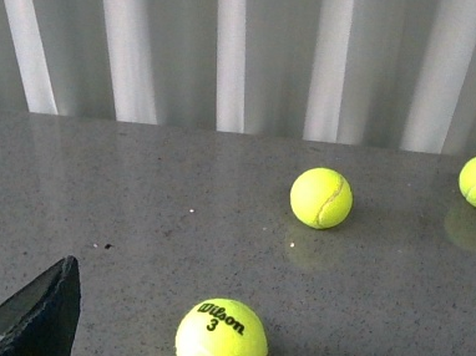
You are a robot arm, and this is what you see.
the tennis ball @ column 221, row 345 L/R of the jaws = left
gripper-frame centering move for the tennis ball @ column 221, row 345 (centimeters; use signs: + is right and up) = (-2, -20)
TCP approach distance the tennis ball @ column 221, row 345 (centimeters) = 16
